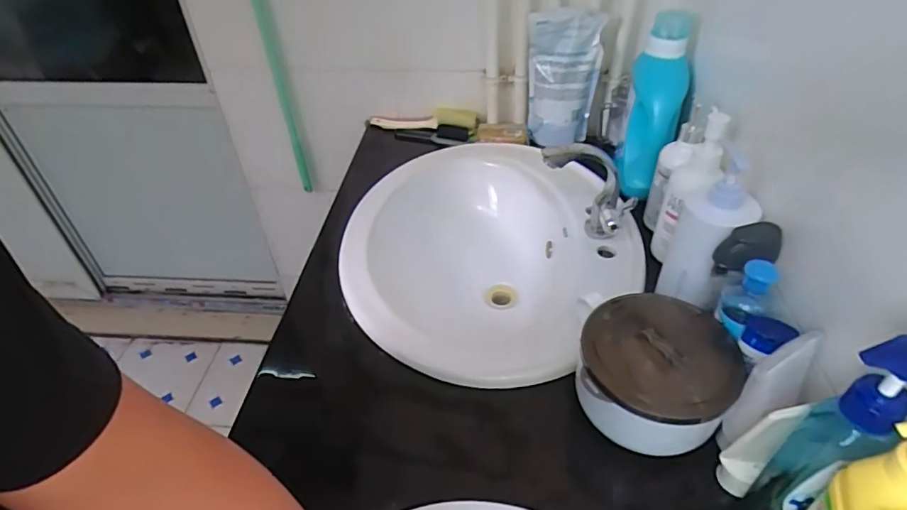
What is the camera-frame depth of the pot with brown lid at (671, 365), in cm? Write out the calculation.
Edge pixels: (575, 374), (747, 374)
Real size across the view ≈ 18.3 cm
Size in the image = 747 - 575 = 172 px
Focal length ≈ 520 px
Depth = focal length · real size / size in the image = 520 · 18.3 / 172 = 55.3 cm
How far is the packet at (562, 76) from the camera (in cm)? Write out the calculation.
Edge pixels: (568, 7), (565, 144)
Real size across the view ≈ 25.0 cm
Size in the image = √((568 - 565)² + (144 - 7)²) = 137 px
Depth = focal length · real size / size in the image = 520 · 25.0 / 137 = 94.9 cm
